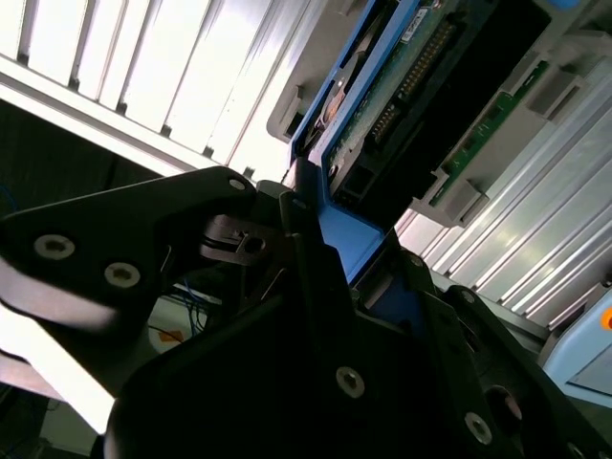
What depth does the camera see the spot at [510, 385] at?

92 mm

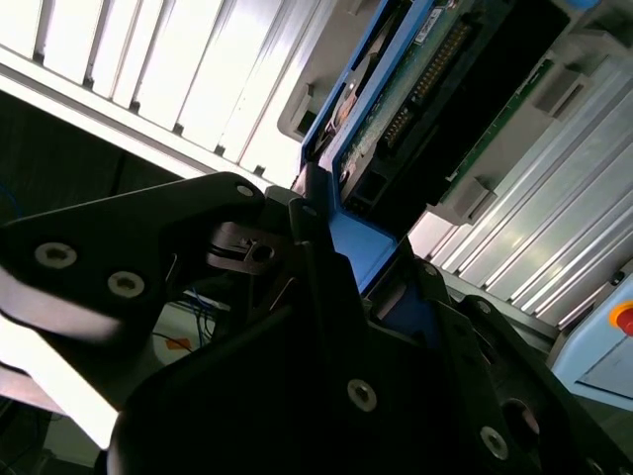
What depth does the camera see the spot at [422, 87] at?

114 mm

